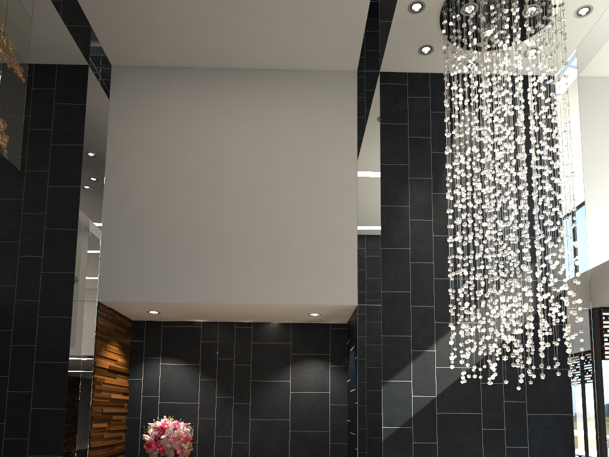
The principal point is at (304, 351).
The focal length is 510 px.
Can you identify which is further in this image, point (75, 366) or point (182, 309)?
point (182, 309)

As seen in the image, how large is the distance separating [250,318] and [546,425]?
412 centimetres

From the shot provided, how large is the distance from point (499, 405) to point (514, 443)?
18.8 inches

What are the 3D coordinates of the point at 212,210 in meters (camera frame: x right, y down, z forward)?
(-1.17, -1.79, 6.48)

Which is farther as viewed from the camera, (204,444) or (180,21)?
(204,444)

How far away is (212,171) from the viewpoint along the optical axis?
6.54m

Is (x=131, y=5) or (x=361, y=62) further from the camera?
(x=361, y=62)

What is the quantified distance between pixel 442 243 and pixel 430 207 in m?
0.48

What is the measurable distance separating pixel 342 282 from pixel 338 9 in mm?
3032

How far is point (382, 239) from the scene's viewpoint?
21.2 feet

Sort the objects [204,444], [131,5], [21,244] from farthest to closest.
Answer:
[204,444], [21,244], [131,5]

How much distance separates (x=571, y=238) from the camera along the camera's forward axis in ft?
16.0

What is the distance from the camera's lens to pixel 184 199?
6.49m

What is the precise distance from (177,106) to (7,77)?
2.08 m

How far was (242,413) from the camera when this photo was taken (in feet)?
24.5

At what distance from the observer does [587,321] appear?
6.40 metres

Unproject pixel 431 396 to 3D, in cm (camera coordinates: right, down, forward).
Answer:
(155, 55, 625)

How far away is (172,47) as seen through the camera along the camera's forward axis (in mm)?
6350

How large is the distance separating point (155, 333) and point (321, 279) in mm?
2759

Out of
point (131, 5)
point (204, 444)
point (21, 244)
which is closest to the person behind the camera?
point (131, 5)

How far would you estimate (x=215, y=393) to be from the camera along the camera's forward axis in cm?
748

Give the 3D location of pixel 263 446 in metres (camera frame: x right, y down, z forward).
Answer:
(-0.59, 1.37, 7.41)

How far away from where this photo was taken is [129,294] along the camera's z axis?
6329 millimetres
